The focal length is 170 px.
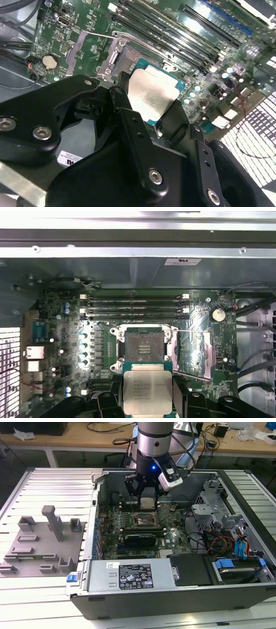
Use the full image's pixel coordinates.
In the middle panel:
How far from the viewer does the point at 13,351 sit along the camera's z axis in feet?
0.682

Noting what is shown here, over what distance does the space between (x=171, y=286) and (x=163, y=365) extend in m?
0.139

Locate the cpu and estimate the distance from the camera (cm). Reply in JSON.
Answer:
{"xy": [147, 392], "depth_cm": 14.3}

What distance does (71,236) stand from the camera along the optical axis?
110 millimetres

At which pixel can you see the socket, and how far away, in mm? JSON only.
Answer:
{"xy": [144, 349], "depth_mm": 256}

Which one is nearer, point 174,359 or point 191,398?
point 191,398

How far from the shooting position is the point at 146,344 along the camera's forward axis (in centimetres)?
25.7

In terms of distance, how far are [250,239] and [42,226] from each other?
5.43 inches

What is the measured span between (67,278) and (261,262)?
0.196 m

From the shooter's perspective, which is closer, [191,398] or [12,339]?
[191,398]

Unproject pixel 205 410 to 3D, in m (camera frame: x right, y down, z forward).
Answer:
(0.036, 0.050, 0.090)

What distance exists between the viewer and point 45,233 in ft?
0.360

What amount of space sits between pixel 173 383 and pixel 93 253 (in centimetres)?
11.6

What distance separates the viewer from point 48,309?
0.850 ft

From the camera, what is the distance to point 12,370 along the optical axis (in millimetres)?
206

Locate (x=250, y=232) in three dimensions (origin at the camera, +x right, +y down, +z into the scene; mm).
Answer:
(75, -56, 114)

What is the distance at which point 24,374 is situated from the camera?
0.226m

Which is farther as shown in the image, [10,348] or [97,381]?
[97,381]

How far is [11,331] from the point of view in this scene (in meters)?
0.206
